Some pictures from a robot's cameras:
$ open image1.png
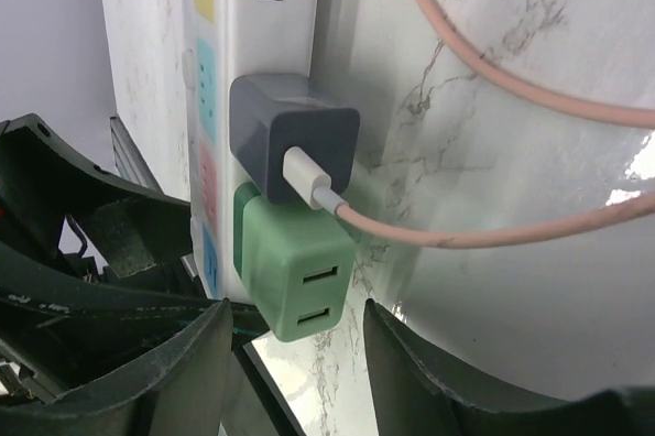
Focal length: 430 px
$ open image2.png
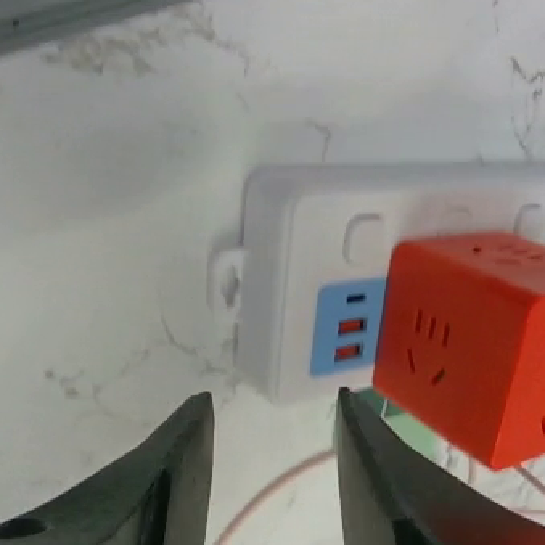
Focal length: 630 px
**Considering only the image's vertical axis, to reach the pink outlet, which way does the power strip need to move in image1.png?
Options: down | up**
down

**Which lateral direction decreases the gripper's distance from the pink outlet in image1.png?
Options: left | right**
left

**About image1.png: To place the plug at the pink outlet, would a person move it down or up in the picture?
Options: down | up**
up

